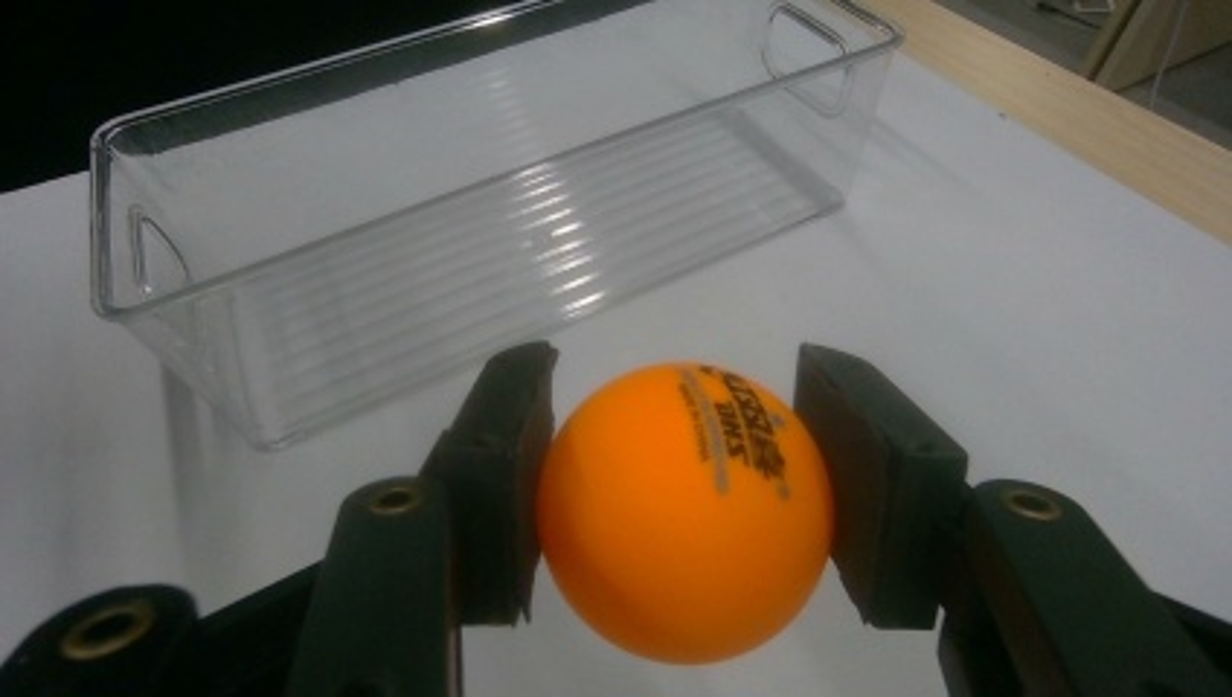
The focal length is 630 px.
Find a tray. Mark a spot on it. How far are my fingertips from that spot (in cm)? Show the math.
Where the fingertips would meet: pixel (664, 396), depth: about 11.2 cm
Tray: pixel (373, 242), depth: about 17.6 cm
Forward = object depth - fingertip depth = 17.6 - 11.2 = 6.4 cm
Right of the fingertips: about -7.6 cm
Down from the fingertips: about -3.8 cm
Straight-line distance = sqrt(forward^2 + right^2 + down^2) = sqrt(6.4^2 + (-7.6)^2 + (-3.8)^2) = 10.6 cm
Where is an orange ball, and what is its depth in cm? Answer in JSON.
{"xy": [687, 503], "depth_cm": 6.6}
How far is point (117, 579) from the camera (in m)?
0.187
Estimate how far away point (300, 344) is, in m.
0.234
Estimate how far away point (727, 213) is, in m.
0.242
